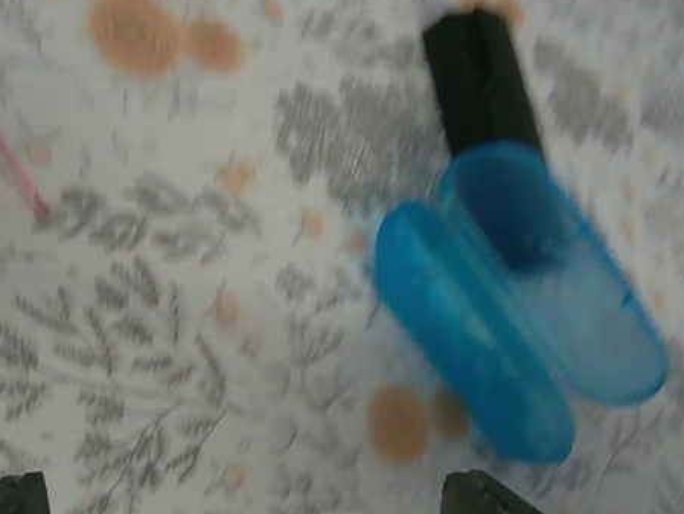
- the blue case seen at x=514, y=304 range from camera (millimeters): 363
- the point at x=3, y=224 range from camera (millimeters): 224
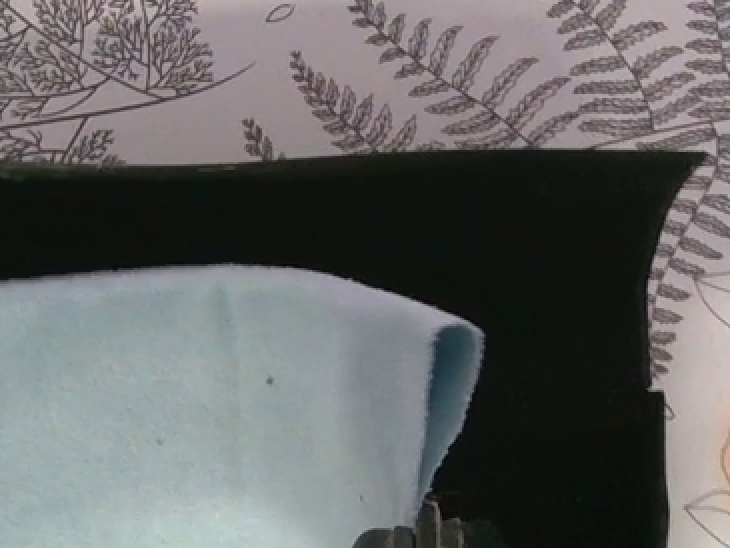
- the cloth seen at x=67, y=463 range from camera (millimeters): 135
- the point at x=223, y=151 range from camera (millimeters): 191
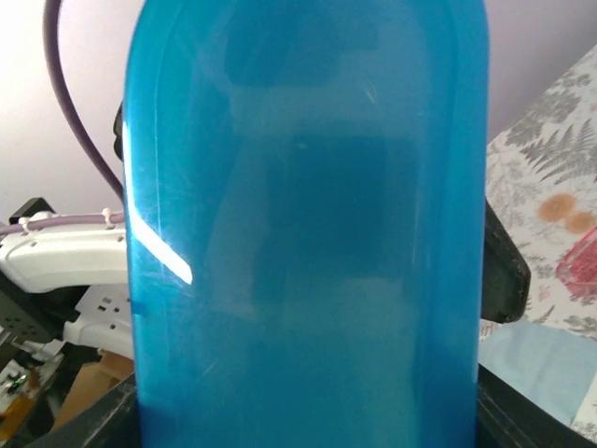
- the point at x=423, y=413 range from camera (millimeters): 67
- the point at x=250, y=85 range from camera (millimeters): 66
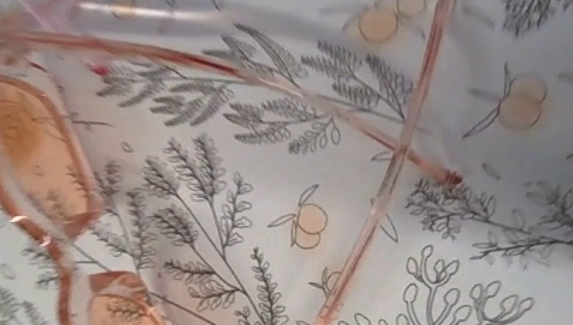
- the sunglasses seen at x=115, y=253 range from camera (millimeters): 201
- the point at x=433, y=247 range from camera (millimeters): 169
